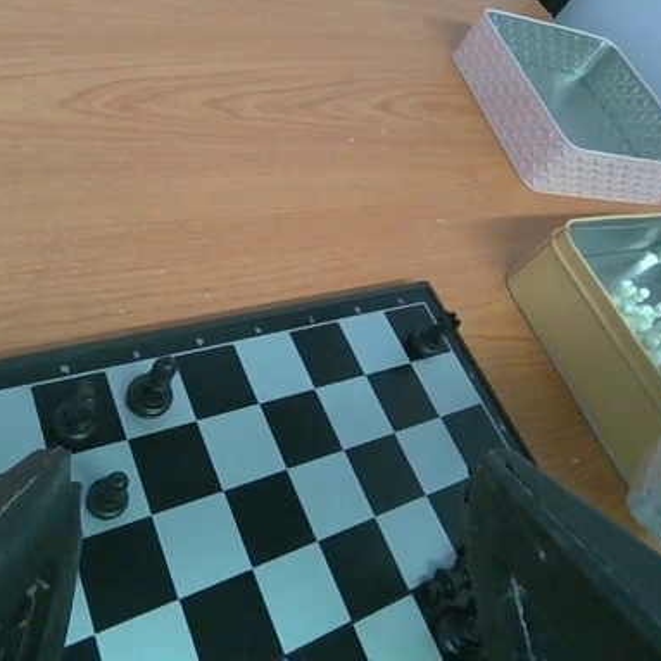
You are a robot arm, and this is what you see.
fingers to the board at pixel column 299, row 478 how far 20.8cm.
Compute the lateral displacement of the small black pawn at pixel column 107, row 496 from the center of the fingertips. Left: 6.2cm.
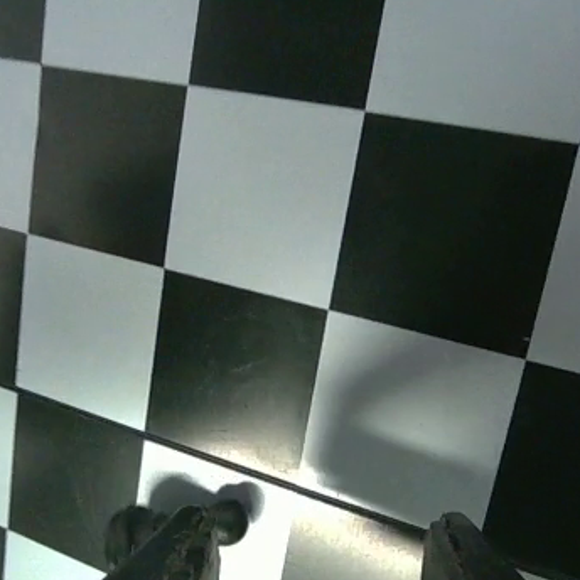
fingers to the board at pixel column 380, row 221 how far 4.8cm.
